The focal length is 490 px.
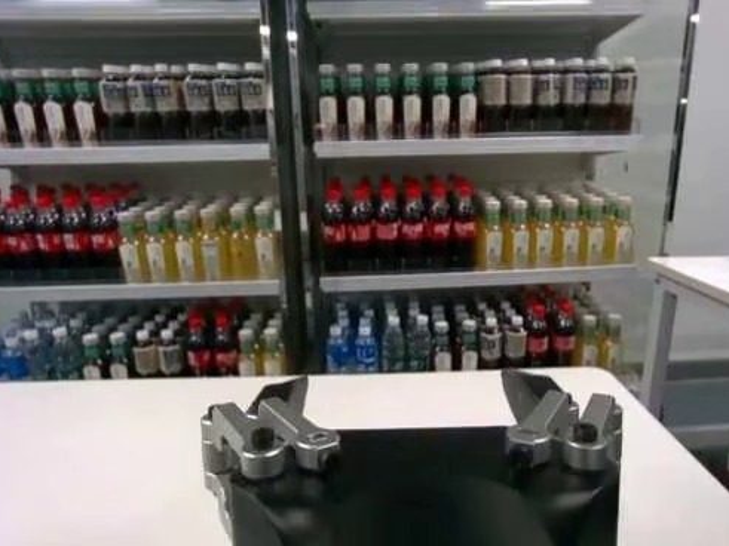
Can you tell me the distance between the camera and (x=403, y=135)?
1.33 m

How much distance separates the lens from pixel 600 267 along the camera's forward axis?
1.31 m

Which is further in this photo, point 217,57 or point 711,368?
point 711,368

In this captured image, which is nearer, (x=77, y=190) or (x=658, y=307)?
(x=658, y=307)

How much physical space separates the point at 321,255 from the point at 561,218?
668mm

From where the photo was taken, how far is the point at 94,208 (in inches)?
53.23

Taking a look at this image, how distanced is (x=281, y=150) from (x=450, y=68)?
497 millimetres

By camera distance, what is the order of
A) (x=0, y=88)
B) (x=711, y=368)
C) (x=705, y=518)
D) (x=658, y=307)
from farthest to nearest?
(x=711, y=368), (x=0, y=88), (x=658, y=307), (x=705, y=518)

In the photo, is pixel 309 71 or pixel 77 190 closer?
pixel 309 71

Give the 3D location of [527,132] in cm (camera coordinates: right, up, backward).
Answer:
(44.6, 38.2, -131.7)

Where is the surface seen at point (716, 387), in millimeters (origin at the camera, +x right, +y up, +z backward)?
(1549, -505, -2049)

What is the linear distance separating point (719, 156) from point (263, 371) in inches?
74.26

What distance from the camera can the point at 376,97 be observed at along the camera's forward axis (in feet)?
4.26

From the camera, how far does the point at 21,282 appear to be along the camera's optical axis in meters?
1.38

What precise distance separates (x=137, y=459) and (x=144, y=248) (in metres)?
0.98

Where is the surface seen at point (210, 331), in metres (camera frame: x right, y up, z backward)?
(-0.438, -0.167, -1.432)

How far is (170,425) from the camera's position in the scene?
54.3 cm

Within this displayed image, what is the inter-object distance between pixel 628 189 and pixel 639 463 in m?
1.13

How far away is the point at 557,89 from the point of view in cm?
127.2

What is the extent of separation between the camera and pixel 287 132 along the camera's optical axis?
1.19m

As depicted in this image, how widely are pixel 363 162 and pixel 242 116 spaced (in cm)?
39.9

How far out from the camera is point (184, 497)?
43.2 cm

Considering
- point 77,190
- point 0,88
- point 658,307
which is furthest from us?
point 77,190
